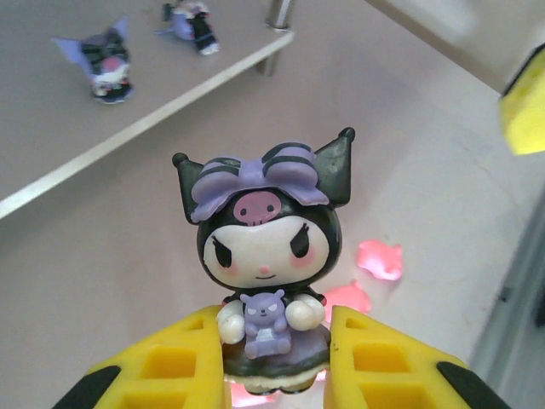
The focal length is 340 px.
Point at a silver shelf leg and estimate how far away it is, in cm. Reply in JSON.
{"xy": [278, 17], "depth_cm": 37.5}
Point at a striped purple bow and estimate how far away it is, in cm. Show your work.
Location: (286, 169)
Edges: (193, 189), (316, 172)
Apparent size = sqrt((316 - 193)^2 + (189 - 172)^2) = 124 px
Physical size ≈ 2.9 cm
Distance from the camera = focal length * physical size / apparent size = 340 * 2.9 / 124 = 8.0 cm
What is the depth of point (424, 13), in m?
0.62
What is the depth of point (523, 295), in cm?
35.5
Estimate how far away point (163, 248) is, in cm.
29.4
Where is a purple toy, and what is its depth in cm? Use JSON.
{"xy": [100, 54], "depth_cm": 23.5}
